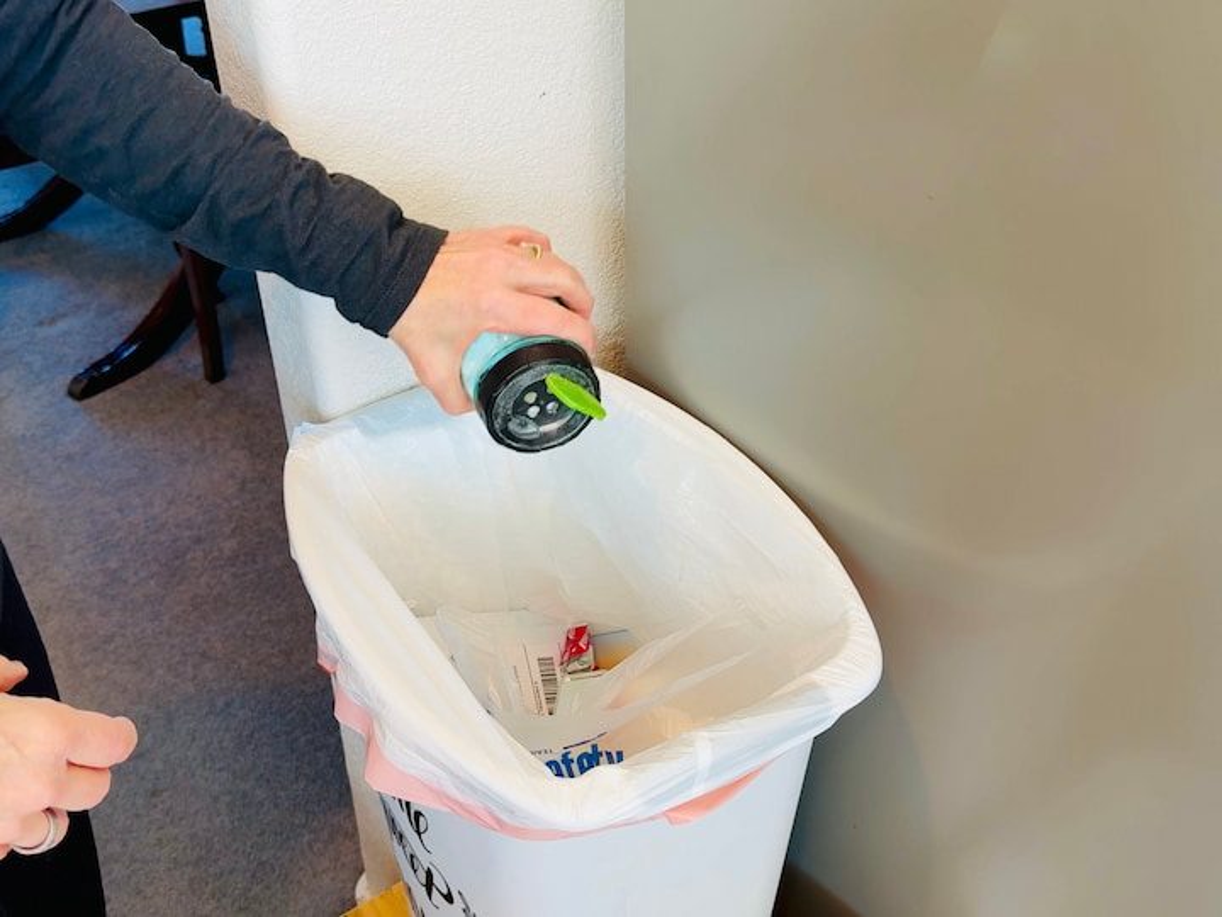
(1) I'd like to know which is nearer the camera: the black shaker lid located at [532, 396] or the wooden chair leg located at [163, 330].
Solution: the black shaker lid
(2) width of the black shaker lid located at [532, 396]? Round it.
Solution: 0.07 metres
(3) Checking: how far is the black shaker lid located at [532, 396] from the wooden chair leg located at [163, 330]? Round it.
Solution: 1.39 metres
